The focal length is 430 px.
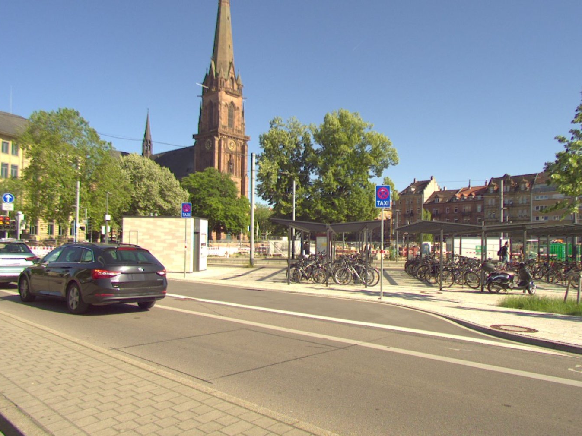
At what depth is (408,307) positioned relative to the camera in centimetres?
1063

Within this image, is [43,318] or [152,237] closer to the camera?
[43,318]

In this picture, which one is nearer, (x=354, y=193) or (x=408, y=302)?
(x=408, y=302)

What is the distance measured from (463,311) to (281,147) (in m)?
60.6

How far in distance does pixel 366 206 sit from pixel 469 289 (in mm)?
43090

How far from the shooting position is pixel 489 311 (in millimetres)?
10285

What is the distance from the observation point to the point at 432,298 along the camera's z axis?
44.0 ft

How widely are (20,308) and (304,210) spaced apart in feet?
166

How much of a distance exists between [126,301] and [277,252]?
129ft

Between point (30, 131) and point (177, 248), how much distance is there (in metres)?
53.7

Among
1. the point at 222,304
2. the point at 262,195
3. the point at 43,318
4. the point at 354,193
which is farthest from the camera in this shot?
the point at 262,195

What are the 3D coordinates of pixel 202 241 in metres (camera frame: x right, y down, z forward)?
(-4.91, 1.27, 24.17)

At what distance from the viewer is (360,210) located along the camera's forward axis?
57644 mm

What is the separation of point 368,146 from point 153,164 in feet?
121

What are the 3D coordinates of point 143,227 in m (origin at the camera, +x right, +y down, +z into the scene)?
(-7.67, 0.49, 22.51)

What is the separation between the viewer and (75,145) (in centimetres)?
6783

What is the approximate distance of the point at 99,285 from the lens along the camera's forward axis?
27.8 feet

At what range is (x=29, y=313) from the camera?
8954 mm

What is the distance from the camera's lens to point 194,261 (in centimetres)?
2343

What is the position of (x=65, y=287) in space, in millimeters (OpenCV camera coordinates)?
(-4710, 1415, 9055)

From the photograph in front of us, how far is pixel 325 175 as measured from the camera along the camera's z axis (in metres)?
58.1

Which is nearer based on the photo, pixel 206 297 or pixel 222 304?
pixel 222 304

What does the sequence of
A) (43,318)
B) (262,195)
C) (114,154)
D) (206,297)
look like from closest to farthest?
(43,318), (206,297), (262,195), (114,154)
